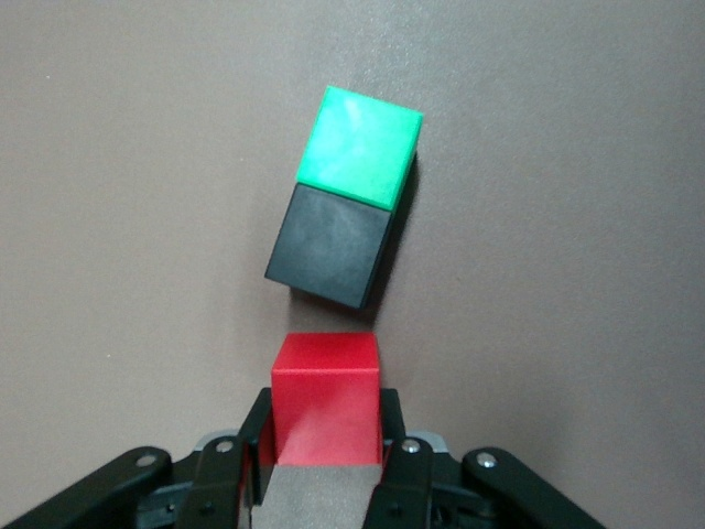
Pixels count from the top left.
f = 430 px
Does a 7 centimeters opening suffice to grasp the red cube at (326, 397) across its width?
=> yep
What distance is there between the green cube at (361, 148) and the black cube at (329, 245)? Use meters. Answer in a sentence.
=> The green cube at (361, 148) and the black cube at (329, 245) are 0.04 meters apart.
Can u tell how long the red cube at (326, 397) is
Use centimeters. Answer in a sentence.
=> From one end to the other, the red cube at (326, 397) is roughly 5 centimeters.
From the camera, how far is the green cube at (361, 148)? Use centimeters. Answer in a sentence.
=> From where the picture was taken, the green cube at (361, 148) is about 15 centimeters away.
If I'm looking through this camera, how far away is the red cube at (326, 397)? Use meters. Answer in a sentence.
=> From where the picture was taken, the red cube at (326, 397) is about 0.14 meters away.
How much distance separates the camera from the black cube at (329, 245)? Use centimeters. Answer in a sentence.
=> The distance between the lens and the black cube at (329, 245) is 15 centimeters.
